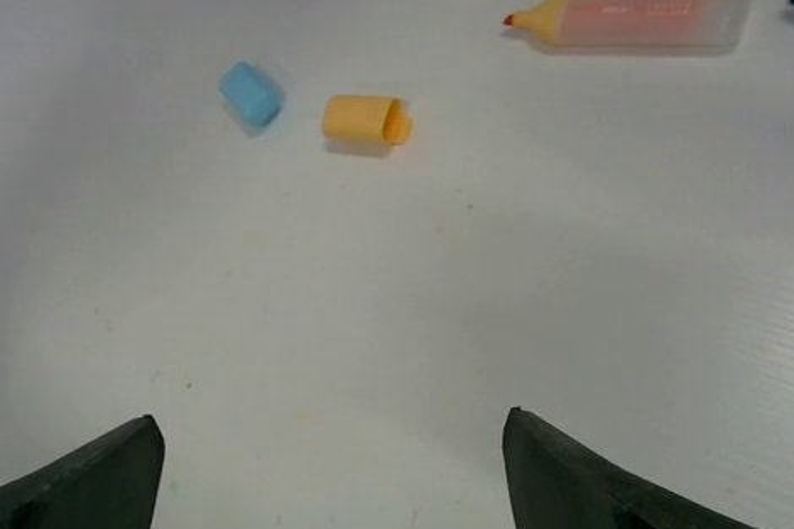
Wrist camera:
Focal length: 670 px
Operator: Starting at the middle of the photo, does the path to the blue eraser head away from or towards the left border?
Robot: Towards
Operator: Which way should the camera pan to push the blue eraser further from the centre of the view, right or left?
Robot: Right
